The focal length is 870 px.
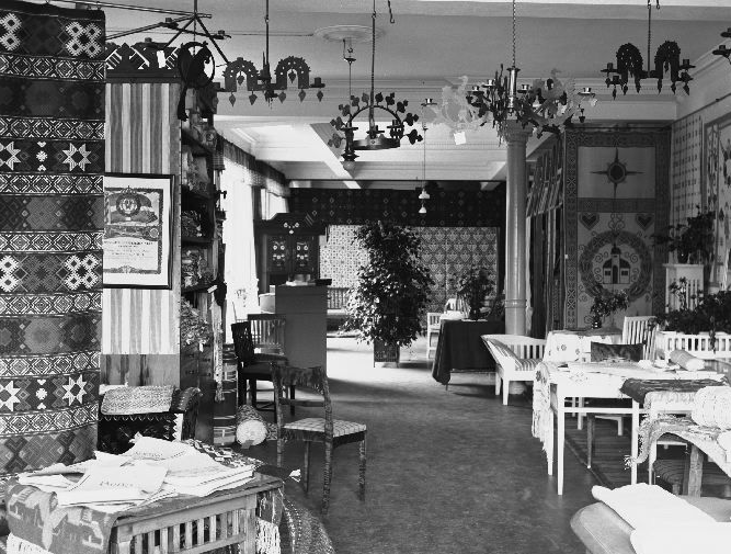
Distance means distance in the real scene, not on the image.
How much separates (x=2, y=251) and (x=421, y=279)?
1011 cm

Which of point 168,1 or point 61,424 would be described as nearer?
point 61,424

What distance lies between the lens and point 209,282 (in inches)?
284

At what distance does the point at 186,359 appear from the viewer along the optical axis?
6368 mm

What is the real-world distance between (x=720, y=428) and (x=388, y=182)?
17.9m

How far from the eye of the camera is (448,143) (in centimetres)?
1636

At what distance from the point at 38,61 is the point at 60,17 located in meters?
0.25

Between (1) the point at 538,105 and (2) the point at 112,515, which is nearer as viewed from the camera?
(2) the point at 112,515

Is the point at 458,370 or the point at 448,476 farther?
the point at 458,370

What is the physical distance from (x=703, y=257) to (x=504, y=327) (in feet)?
10.8

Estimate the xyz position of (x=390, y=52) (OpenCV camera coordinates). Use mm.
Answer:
(265, -2360, 9145)

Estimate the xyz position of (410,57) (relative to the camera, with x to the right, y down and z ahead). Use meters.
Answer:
(0.49, -2.37, 9.40)

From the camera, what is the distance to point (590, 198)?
37.9ft

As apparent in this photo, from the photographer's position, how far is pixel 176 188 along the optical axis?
6.01 meters

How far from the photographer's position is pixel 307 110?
11.2 meters

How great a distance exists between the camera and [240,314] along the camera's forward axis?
14.6 metres

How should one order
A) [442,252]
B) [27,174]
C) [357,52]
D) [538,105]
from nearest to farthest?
[27,174] → [538,105] → [357,52] → [442,252]

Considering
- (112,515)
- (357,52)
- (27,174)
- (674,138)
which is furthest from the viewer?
(674,138)

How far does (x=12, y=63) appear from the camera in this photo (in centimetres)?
428

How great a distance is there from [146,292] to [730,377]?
480 centimetres

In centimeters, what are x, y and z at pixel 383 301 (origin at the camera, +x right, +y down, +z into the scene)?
(28, 38, 1386)

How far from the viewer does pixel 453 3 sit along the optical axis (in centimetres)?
607

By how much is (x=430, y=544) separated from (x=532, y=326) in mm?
9251
